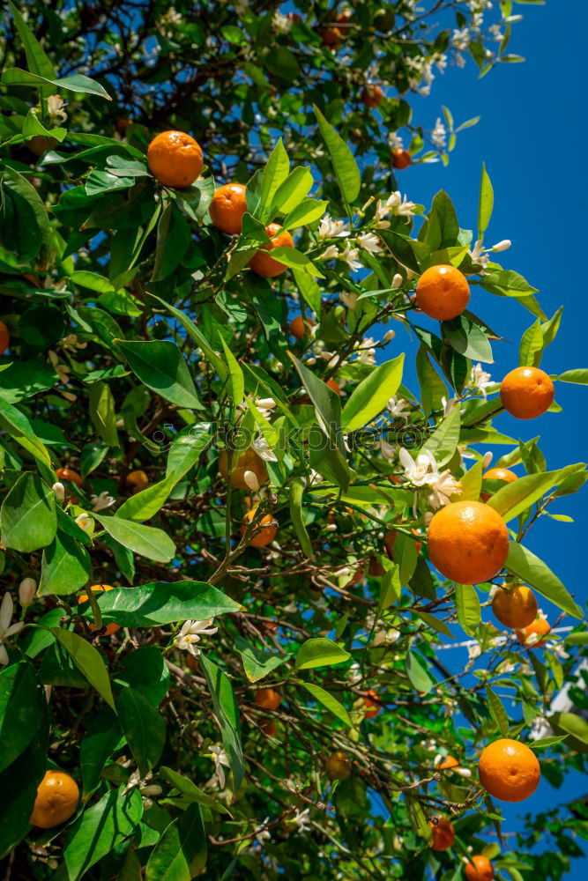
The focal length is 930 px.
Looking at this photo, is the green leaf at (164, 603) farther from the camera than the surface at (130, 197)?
no
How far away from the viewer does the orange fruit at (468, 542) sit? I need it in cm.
~71cm
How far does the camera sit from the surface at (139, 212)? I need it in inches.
~37in
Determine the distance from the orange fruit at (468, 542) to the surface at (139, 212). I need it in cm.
~48cm
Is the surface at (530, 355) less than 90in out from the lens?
yes
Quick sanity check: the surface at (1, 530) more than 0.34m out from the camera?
yes
